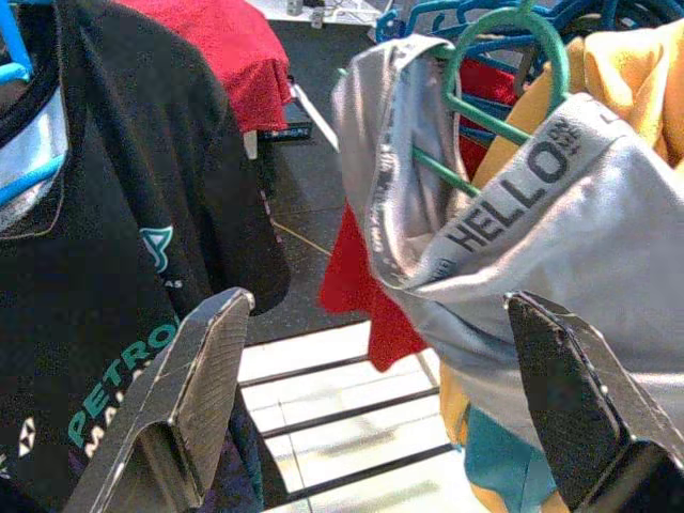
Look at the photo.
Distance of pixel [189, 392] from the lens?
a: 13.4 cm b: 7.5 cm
b
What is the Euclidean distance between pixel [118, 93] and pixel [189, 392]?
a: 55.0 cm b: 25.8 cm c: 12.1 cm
b
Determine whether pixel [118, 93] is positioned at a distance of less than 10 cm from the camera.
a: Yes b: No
b
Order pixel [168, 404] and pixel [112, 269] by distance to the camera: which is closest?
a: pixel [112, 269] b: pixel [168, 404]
b
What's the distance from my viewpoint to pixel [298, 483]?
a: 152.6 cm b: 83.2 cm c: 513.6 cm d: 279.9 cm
b
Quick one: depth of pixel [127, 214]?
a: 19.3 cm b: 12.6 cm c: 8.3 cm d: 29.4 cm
d
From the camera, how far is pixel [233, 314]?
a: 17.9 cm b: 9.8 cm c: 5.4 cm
b
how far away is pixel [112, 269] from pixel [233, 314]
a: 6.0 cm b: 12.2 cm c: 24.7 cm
c
